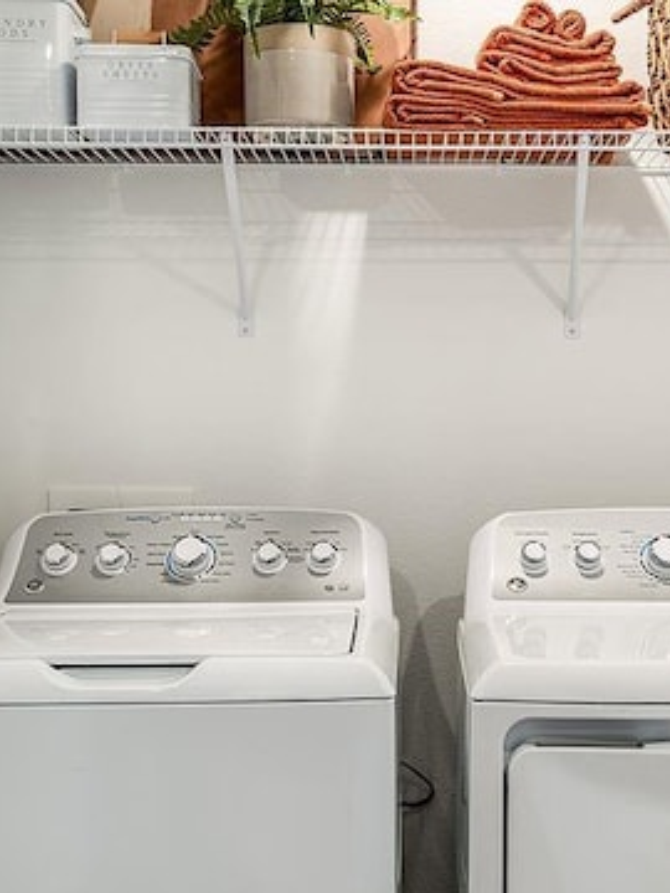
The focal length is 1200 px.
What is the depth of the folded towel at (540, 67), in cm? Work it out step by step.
Endpoints: (477, 65), (622, 74)
Actual size: about 22.2 cm
Size in the image = sqrt((622 - 477)^2 + (74 - 65)^2) = 145 px
Depth = focal length * actual size / size in the image = 1200 * 22.2 / 145 = 183.7 cm
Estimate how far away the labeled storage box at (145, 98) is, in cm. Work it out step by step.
Endpoints: (75, 92), (200, 92)
Actual size: about 18.5 cm
Size in the image = 200 - 75 = 125 px
Depth = focal length * actual size / size in the image = 1200 * 18.5 / 125 = 177.6 cm
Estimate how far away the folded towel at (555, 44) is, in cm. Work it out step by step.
Endpoints: (482, 43), (615, 48)
Actual size: about 20.3 cm
Size in the image = sqrt((615 - 482)^2 + (48 - 43)^2) = 133 px
Depth = focal length * actual size / size in the image = 1200 * 20.3 / 133 = 183.2 cm
